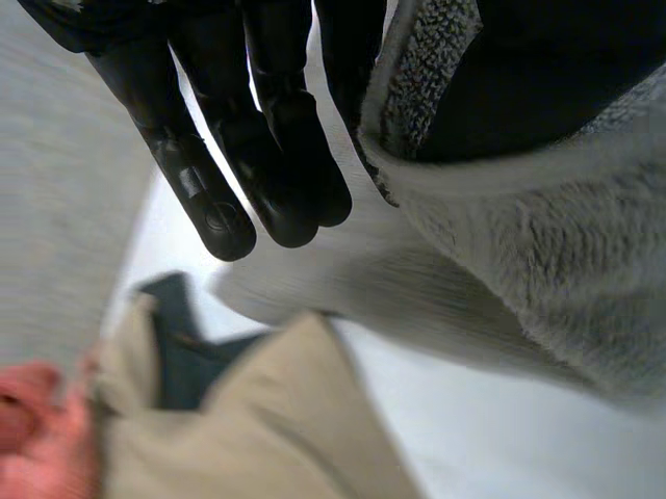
- farther-by pixel (129, 271) vs pixel (203, 332): 252mm.
- pixel (554, 416) depth: 149mm.
- pixel (131, 177)/pixel (213, 421) closer to camera: Pixel (213, 421).
- pixel (128, 163) or pixel (168, 350) farther away: Pixel (128, 163).
